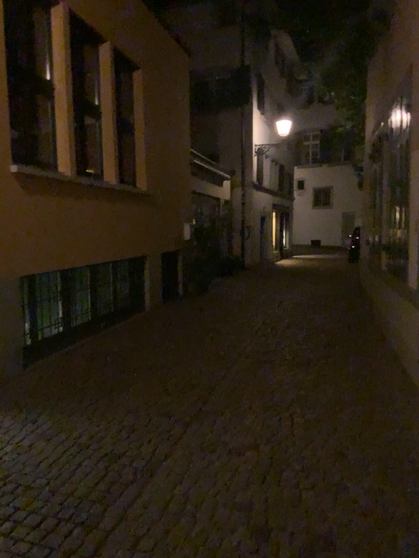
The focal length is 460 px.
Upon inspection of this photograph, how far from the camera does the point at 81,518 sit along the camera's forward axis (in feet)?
8.11

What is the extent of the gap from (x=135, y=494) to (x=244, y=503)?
635 millimetres

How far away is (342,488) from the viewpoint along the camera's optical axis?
8.82ft

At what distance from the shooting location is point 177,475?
9.49 feet

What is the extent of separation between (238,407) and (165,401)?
2.12 feet

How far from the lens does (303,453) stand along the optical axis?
10.2 feet

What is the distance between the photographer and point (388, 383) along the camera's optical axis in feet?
14.1

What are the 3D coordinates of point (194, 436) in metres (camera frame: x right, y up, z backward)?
(-0.11, -1.20, -3.42)

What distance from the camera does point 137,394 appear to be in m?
4.22

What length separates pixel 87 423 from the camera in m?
3.61

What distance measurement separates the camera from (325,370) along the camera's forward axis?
4770 mm

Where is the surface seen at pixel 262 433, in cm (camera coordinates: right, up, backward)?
(39, -119, -341)

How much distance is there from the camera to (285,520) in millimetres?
2420

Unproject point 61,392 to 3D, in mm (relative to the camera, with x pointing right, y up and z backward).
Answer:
(-1343, -1089, -4219)

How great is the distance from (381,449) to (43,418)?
8.33 ft
